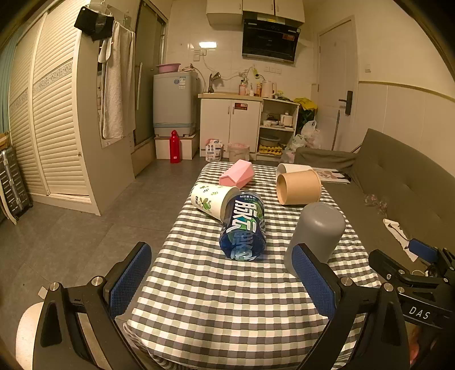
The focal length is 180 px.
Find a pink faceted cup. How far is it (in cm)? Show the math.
Position in the image: (237, 174)
Opposite edges: (229, 167), (245, 185)
Span in pixels = √((245 - 229)² + (185 - 167)²) = 24 px
True span ≈ 5.9 cm
Depth = focal length × true span / span in pixels = 180 × 5.9 / 24 = 44.2 cm
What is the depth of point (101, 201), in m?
1.08
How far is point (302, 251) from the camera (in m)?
0.09
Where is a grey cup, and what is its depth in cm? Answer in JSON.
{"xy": [316, 233], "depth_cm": 18.8}
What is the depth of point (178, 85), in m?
1.64
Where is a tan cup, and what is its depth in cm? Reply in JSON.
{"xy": [299, 188], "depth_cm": 35.7}
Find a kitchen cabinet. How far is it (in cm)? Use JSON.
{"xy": [230, 125], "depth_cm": 196.9}
